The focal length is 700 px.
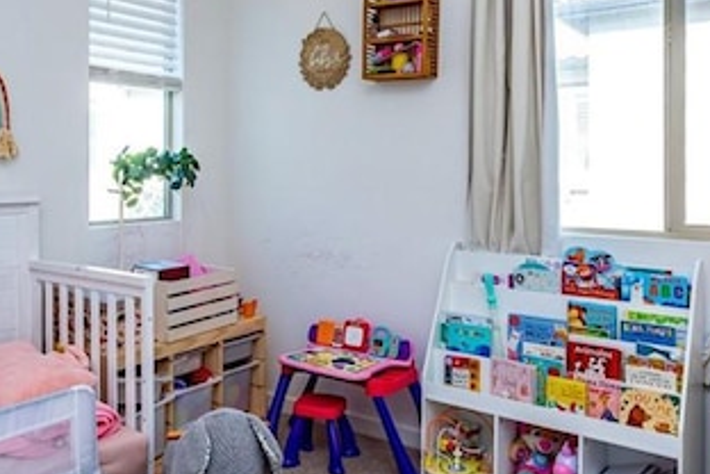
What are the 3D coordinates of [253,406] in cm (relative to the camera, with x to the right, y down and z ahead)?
(-48, 77, 325)

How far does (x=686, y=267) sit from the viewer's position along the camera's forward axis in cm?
264

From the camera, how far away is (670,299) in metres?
2.57

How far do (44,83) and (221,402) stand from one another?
1546 millimetres

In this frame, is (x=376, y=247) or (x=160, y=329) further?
(x=376, y=247)

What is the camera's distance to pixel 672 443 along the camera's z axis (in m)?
2.38

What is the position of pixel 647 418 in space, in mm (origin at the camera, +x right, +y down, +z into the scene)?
(920, 569, 2451)

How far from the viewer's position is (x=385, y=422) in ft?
9.35

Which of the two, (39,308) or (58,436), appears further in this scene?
(39,308)

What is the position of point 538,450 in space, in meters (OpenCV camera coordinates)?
(0.65, 0.76, 2.74)

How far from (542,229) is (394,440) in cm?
100

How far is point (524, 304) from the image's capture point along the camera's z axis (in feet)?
9.23

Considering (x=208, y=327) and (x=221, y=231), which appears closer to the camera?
(x=208, y=327)

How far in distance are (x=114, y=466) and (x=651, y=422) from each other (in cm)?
170

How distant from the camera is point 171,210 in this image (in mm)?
3470

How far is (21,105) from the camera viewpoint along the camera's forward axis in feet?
8.73

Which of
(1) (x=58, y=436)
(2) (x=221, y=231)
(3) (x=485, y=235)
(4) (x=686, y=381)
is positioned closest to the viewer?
(1) (x=58, y=436)

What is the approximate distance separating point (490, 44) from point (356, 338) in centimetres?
136

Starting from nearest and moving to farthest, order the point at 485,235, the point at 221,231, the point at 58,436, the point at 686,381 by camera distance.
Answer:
the point at 58,436, the point at 686,381, the point at 485,235, the point at 221,231

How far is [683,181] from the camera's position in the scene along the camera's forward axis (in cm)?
269

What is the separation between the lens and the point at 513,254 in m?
2.89

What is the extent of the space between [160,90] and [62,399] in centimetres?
184

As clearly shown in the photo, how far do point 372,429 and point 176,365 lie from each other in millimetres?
1026
